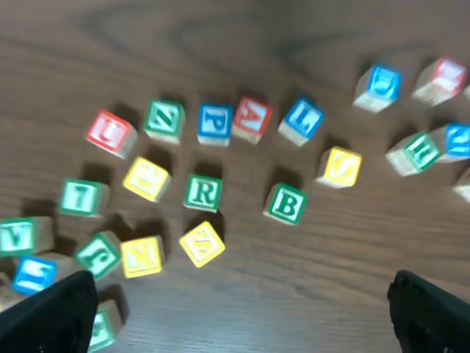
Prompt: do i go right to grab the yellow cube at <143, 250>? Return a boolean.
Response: False

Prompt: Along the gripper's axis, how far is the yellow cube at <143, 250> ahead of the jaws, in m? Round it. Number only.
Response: 0.15

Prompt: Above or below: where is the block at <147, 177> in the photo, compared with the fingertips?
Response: Above

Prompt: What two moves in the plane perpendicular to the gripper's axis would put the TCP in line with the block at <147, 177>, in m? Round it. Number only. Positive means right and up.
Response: [-0.08, -0.05]

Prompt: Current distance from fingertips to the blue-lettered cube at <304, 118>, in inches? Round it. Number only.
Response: 9

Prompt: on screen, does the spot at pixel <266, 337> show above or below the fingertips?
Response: Below

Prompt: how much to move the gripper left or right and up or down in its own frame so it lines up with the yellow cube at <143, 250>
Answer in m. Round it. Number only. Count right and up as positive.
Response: [-0.08, -0.10]

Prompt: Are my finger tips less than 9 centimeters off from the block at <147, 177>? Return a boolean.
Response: False

